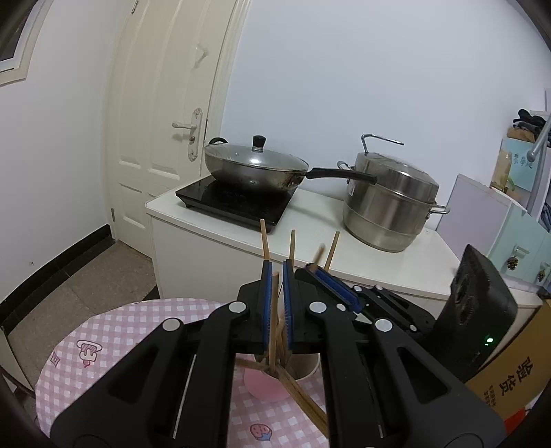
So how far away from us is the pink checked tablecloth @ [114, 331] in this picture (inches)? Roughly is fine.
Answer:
It's roughly 9 inches from the lens.
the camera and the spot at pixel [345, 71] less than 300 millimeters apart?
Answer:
No.
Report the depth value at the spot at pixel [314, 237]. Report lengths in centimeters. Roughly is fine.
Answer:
Looks like 55 centimeters.
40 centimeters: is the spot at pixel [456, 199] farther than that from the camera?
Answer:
Yes.
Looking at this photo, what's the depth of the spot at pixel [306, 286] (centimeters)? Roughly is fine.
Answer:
It's about 10 centimeters away.
